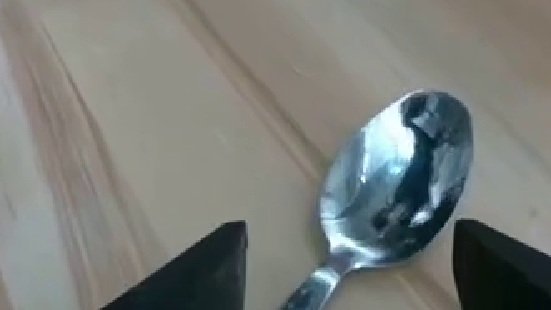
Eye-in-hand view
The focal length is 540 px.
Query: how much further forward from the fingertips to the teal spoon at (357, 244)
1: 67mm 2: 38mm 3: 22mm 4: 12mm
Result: 2: 38mm
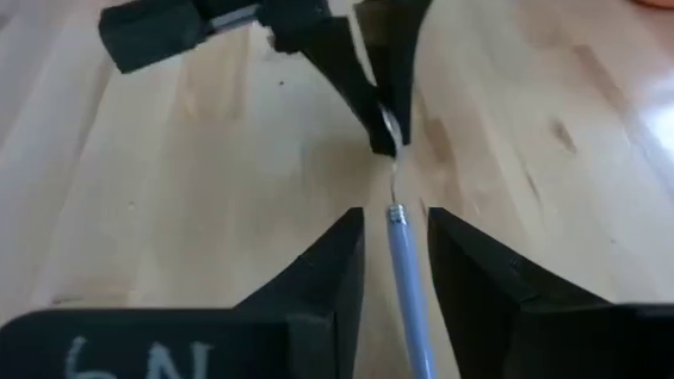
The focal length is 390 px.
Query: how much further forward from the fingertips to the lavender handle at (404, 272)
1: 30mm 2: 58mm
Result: 1: 30mm
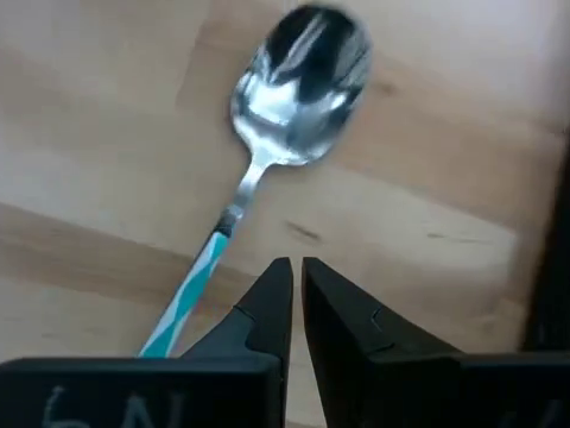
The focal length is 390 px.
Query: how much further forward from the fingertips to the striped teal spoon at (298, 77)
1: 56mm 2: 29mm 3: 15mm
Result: 2: 29mm
